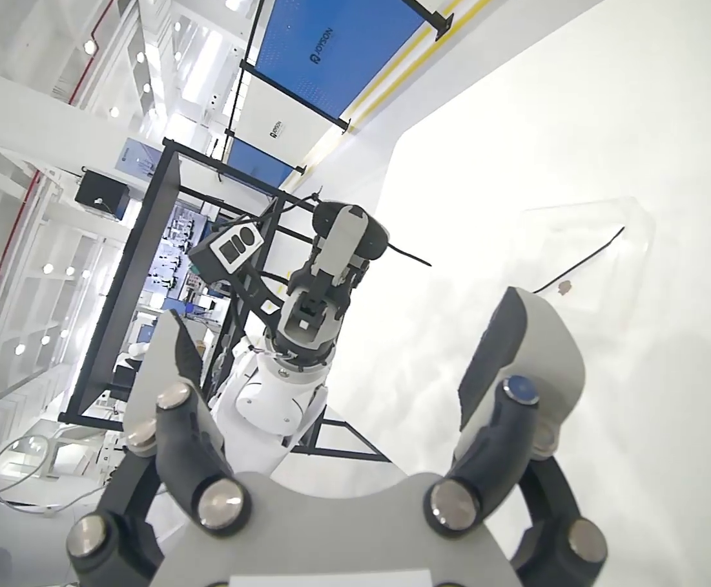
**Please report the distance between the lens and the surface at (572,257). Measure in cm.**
29.5 cm

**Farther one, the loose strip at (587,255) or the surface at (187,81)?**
the surface at (187,81)

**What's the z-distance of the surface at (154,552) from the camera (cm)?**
6.4 cm

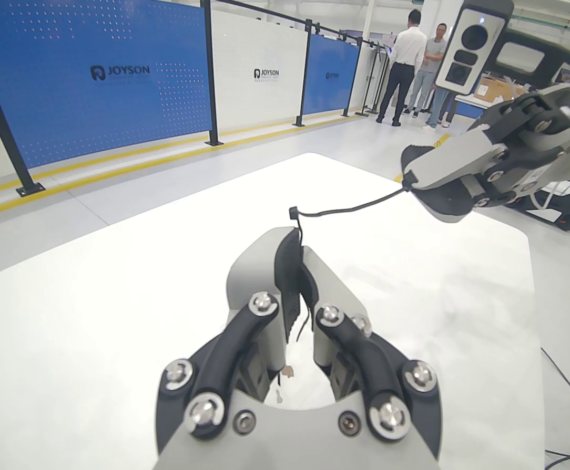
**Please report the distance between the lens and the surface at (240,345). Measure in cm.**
7.8 cm

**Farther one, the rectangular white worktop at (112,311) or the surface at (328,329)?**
the rectangular white worktop at (112,311)

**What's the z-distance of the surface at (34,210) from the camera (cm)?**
142.5 cm

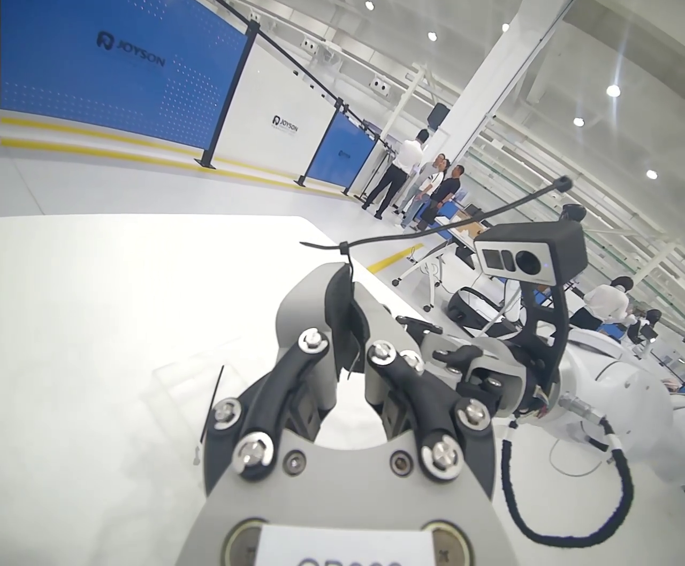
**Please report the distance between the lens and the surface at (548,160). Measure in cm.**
448.9 cm

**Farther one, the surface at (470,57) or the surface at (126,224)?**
the surface at (470,57)

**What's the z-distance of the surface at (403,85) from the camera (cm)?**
490.4 cm

